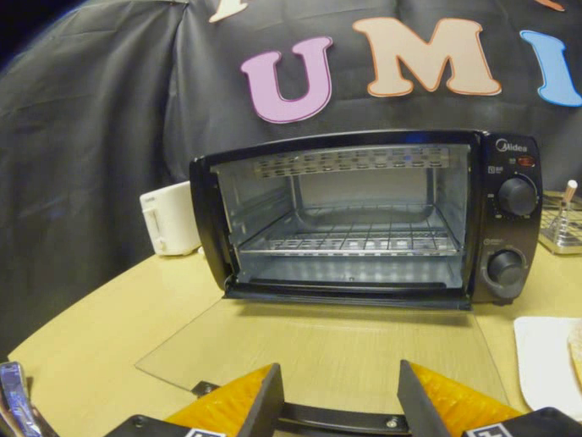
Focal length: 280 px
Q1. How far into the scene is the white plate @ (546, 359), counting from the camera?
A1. I'd estimate 4.9 inches.

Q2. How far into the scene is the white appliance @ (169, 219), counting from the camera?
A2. I'd estimate 20.9 inches.

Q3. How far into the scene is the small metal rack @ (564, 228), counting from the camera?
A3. I'd estimate 11.3 inches.

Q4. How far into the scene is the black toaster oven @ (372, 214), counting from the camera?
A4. I'd estimate 16.9 inches.

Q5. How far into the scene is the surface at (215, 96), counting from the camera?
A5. I'd estimate 31.9 inches.

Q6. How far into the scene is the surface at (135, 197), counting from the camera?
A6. I'd estimate 32.3 inches.

